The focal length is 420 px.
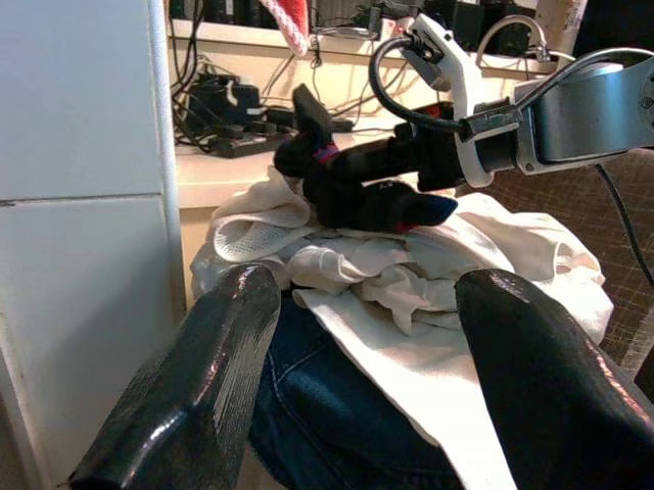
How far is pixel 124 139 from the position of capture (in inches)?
11.85

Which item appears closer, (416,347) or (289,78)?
(416,347)

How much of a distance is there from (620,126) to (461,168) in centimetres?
8.9

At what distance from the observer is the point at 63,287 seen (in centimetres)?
32.7

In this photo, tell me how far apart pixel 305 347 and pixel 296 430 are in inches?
1.94

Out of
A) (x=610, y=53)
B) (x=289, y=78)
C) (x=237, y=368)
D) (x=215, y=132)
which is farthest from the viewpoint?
(x=289, y=78)

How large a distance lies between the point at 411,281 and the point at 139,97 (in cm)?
23.3

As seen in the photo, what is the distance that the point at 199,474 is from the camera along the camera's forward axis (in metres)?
0.06

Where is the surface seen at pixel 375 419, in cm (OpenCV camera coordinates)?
(2.6, 9.8, 23.6)

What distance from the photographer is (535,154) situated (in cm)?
25.3

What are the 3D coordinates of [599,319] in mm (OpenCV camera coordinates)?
(195, 53, 300)

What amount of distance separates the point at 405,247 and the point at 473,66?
0.428 feet

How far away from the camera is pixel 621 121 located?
0.23 metres

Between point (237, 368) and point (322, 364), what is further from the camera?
point (322, 364)

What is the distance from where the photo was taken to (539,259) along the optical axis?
31.2cm

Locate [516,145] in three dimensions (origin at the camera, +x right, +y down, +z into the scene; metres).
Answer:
(0.115, -0.062, 0.255)

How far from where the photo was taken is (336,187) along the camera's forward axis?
1.035ft

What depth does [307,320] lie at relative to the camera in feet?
0.93

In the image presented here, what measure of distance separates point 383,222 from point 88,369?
11.38 inches

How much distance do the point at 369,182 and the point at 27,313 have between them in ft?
0.94

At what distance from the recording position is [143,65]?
0.29 meters

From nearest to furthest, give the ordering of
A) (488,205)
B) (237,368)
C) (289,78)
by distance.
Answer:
(237,368)
(488,205)
(289,78)

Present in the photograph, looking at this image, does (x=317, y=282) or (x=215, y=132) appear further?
(x=215, y=132)
